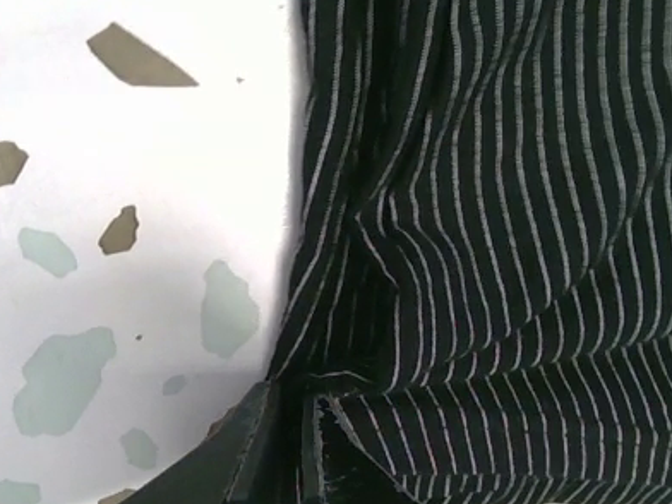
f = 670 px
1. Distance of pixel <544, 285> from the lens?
0.155 meters from the camera.
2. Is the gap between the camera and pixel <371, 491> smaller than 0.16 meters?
yes
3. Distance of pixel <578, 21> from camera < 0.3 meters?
yes
